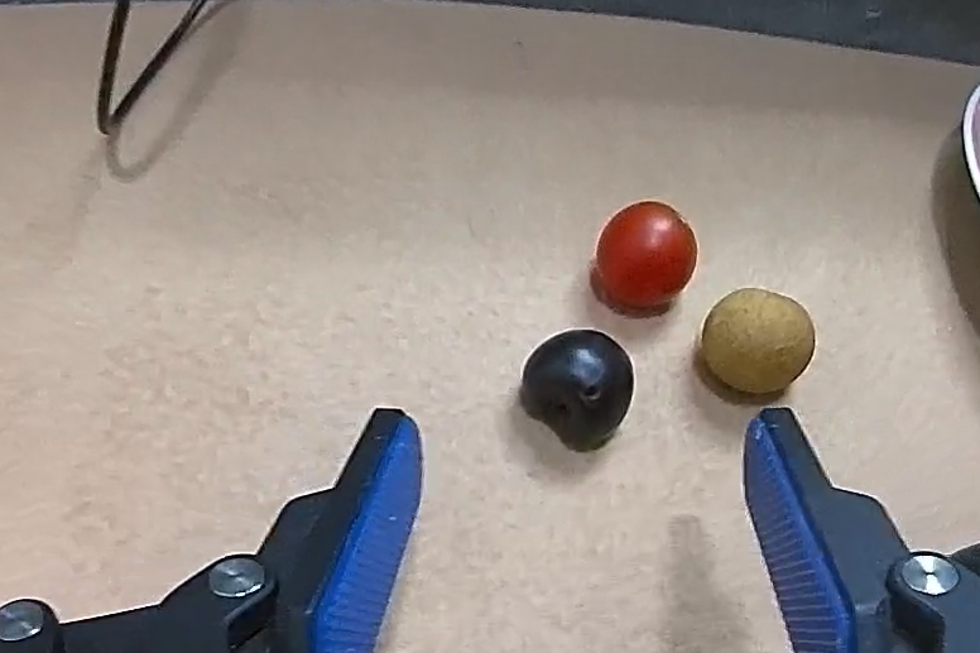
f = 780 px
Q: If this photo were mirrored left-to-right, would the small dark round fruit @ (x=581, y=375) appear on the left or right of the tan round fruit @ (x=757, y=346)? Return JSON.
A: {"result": "right"}
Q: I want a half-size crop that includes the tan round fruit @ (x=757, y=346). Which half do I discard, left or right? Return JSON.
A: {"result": "left"}
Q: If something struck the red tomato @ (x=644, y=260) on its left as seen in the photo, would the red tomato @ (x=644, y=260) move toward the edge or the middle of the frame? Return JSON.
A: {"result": "the edge"}
